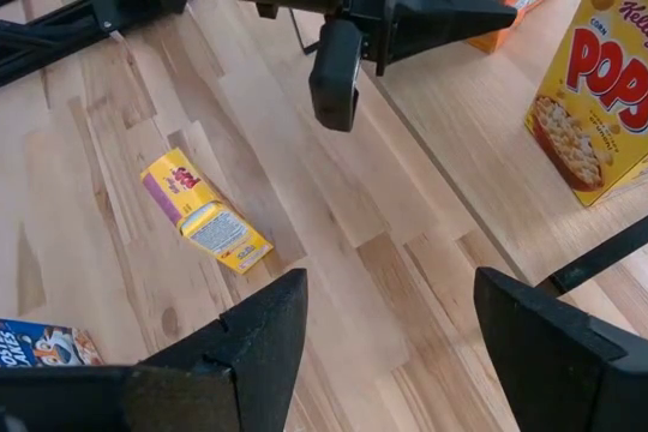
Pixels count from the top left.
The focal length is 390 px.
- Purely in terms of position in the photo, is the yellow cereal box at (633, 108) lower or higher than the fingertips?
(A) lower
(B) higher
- B
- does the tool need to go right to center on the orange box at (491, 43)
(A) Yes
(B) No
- A
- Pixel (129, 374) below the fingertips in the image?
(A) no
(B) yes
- B
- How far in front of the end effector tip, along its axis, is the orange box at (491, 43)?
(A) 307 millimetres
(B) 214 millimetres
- B
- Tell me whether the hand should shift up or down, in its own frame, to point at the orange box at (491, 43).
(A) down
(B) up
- B
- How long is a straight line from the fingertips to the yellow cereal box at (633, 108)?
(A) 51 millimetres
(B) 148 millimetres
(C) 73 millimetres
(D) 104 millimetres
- B
